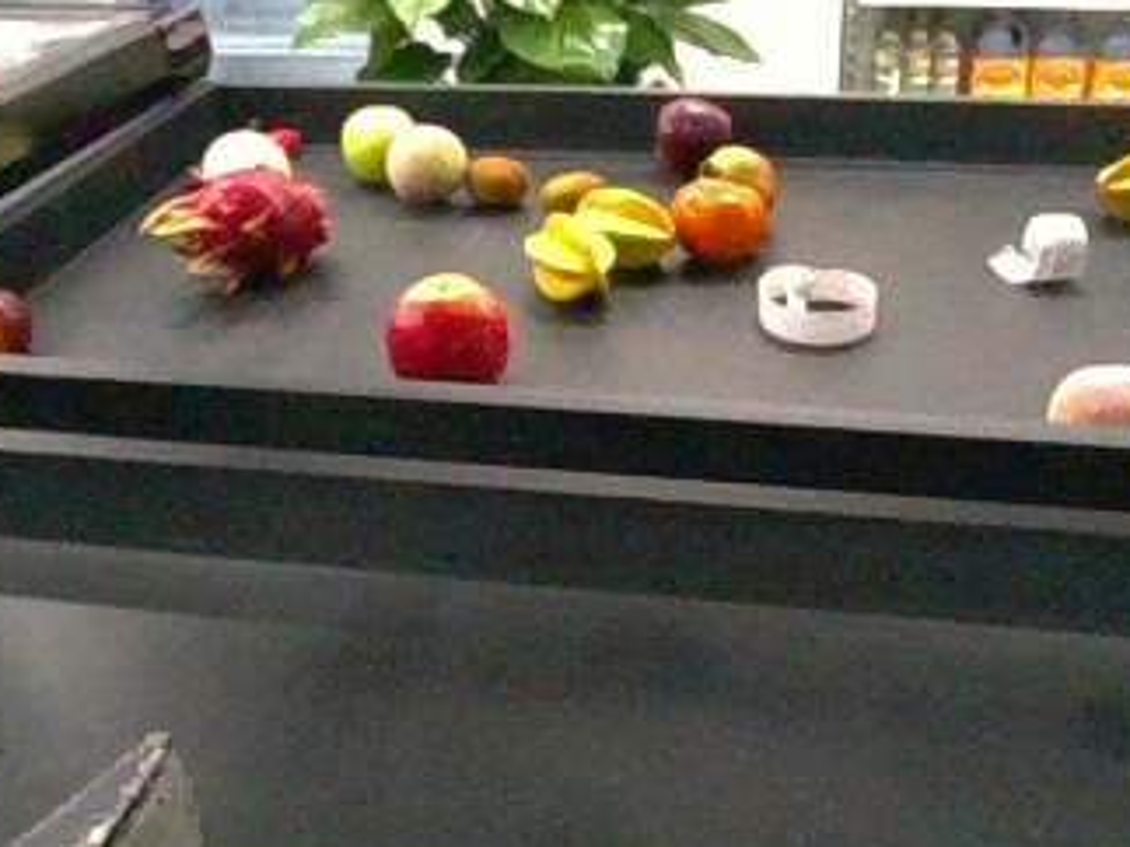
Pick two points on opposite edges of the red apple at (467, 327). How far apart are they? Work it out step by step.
Actual size ~ 9.1 cm
Edges: (390, 324), (509, 330)
Size in the image = sqrt((509 - 390)**2 + (330 - 324)**2) = 119 px
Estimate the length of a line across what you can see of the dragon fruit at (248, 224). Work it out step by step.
Actual size ~ 12.0 cm
Edges: (193, 180), (300, 265)
Size in the image = sqrt((300 - 193)**2 + (265 - 180)**2) = 137 px
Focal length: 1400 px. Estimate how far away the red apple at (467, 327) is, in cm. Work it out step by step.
Depth = focal length * actual size / size in the image = 1400 * 9.1 / 119 = 107.1 cm
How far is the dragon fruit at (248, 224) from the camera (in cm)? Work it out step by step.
Depth = focal length * actual size / size in the image = 1400 * 12.0 / 137 = 122.6 cm
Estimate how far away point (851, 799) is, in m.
0.701
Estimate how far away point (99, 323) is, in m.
1.222
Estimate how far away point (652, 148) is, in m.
1.594
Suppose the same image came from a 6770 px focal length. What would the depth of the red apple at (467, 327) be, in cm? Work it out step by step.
Depth = focal length * actual size / size in the image = 6770 * 9.1 / 119 = 517.7 cm
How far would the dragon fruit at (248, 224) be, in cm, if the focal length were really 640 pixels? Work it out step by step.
Depth = focal length * actual size / size in the image = 640 * 12.0 / 137 = 56.1 cm
